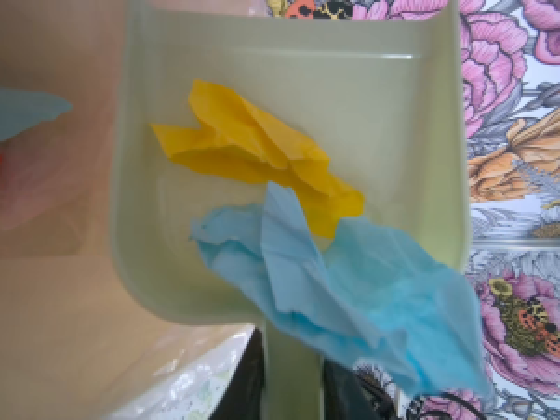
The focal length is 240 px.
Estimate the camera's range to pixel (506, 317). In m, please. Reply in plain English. Its depth is about 0.734m.
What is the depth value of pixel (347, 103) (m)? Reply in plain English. Looks like 0.123m.
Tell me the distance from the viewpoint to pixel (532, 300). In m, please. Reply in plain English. Its depth is about 0.715m.
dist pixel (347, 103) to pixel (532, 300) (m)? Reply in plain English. Approximately 1.026m.
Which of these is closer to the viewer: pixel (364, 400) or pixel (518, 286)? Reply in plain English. Should be pixel (364, 400).
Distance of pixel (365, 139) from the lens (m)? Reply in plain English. Roughly 0.124m from the viewpoint.
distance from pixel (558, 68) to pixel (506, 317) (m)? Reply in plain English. It comes to 0.757m.
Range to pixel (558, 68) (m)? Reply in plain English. Approximately 0.299m.
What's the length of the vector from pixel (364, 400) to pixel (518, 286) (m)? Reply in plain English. Looks like 1.048m.
